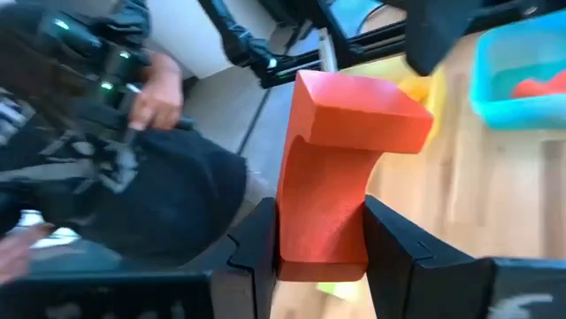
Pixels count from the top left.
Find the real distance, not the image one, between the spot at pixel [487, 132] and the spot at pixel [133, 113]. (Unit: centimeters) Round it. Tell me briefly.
Straight line: 48 centimeters.
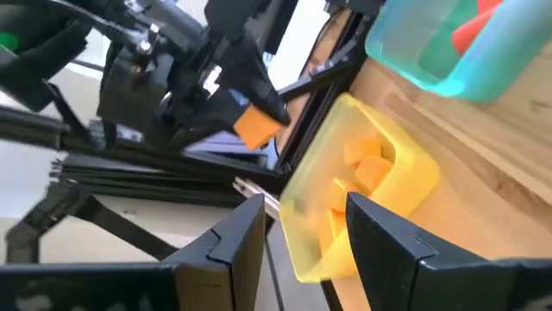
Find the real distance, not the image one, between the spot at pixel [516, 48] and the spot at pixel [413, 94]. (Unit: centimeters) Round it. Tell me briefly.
Straight line: 12 centimeters.
